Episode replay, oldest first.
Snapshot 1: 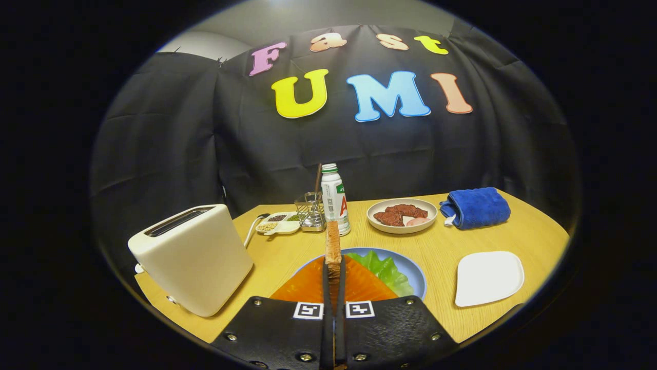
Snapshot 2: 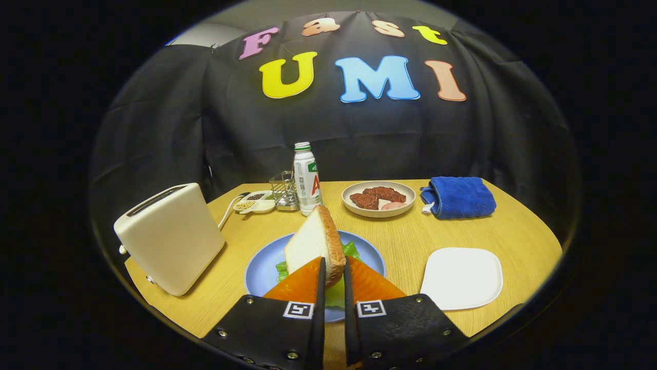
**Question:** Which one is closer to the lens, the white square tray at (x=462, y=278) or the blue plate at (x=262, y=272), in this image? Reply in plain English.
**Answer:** The white square tray is nearer the lens.

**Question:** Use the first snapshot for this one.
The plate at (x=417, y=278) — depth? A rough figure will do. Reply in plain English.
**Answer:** Around 0.19 metres.

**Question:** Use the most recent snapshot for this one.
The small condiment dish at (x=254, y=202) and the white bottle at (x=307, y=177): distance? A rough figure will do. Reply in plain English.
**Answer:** They're about 0.24 metres apart.

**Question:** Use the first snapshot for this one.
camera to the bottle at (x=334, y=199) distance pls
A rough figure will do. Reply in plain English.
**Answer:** I'd estimate 0.41 metres.

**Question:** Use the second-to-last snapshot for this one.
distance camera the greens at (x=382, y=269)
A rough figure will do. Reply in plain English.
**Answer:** The camera is 0.23 metres from the greens at (x=382, y=269).

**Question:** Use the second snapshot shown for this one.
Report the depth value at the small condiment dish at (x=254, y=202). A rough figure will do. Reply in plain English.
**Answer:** It's roughly 0.51 metres from the lens.

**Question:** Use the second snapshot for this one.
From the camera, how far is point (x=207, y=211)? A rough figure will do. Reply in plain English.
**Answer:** That's 0.26 metres.

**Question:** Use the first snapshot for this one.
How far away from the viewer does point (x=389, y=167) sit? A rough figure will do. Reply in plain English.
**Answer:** 0.70 metres or so.

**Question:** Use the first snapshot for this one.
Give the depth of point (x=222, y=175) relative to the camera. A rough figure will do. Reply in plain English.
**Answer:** I'd estimate 0.89 metres.

